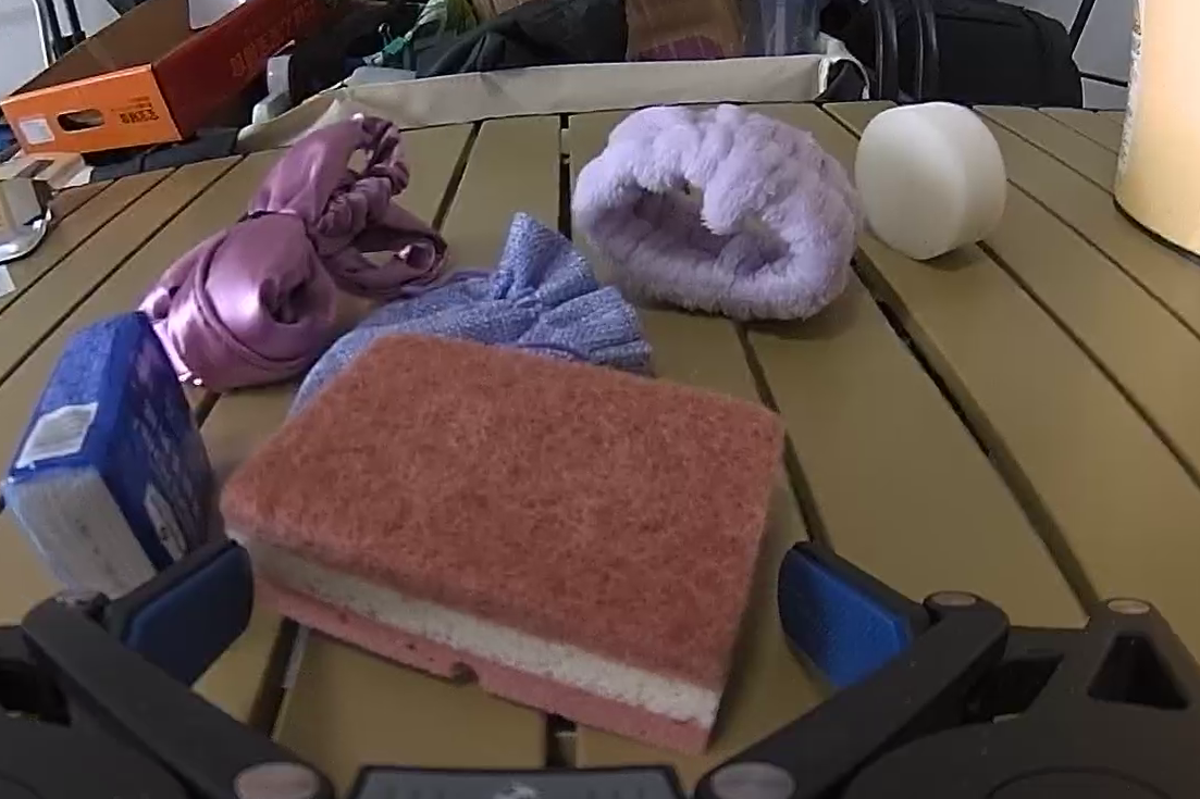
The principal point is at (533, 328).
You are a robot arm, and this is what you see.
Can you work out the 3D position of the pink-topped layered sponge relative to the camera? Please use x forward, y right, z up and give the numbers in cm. (13.7, -0.1, -2.8)
